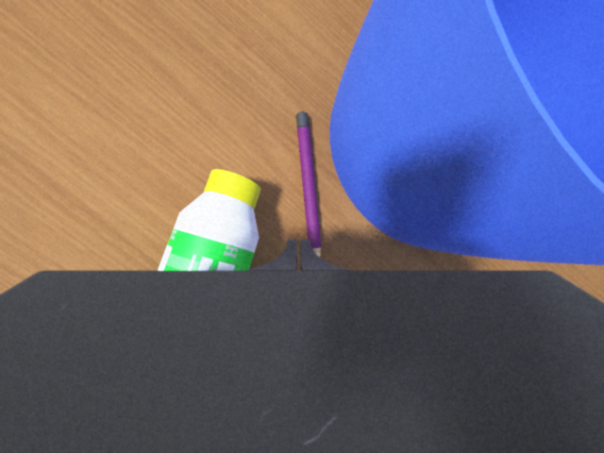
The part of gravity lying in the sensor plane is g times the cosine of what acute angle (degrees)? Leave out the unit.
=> 76
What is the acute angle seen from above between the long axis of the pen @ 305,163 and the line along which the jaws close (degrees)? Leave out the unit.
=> 84
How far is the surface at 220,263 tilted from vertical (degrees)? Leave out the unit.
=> 69
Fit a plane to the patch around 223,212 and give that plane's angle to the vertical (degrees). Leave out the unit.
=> 62
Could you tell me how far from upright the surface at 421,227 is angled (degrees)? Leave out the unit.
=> 4
